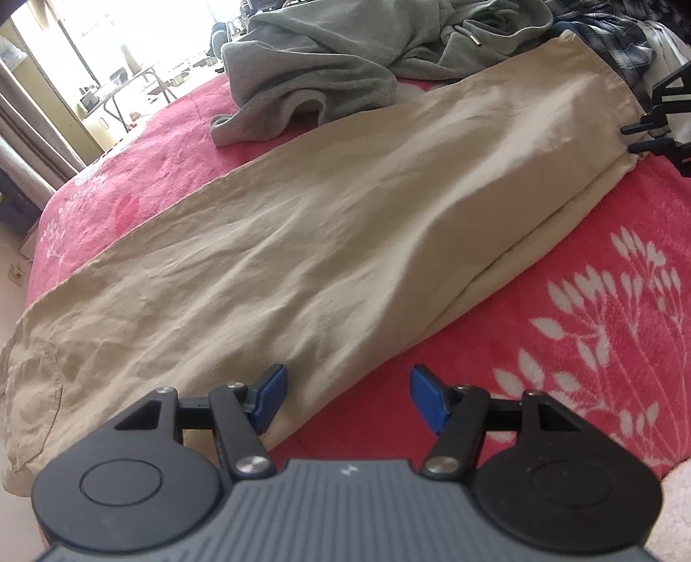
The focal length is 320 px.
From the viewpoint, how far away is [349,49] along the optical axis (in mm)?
299

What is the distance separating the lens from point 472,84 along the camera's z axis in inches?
10.76

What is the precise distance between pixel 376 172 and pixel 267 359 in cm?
15.8

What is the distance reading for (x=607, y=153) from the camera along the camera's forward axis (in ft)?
0.62

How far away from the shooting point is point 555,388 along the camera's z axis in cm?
14.3

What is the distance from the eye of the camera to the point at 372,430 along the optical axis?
0.16m

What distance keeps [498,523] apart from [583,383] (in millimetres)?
141

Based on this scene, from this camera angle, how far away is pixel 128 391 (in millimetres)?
187

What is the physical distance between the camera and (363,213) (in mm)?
218

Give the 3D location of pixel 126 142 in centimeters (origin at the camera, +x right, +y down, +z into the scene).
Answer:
(-41.5, -29.2, 45.3)

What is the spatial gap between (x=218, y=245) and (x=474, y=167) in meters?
0.20

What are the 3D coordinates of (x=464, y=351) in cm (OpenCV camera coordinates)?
(6.3, 2.8, 16.6)

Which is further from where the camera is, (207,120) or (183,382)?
(207,120)

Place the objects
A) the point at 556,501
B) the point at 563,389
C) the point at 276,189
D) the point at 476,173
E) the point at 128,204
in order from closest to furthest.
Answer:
1. the point at 556,501
2. the point at 563,389
3. the point at 476,173
4. the point at 276,189
5. the point at 128,204

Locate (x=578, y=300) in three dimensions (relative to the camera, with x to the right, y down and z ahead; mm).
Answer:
(140, 1, 160)

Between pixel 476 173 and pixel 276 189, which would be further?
pixel 276 189

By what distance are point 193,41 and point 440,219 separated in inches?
130.48

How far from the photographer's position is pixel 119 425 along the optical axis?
6.7 centimetres

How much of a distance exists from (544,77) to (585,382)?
319 millimetres

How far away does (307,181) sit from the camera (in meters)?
0.25

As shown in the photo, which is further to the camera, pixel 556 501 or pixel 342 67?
pixel 342 67

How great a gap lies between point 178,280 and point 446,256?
0.624ft

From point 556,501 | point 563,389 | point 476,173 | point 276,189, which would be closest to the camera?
point 556,501
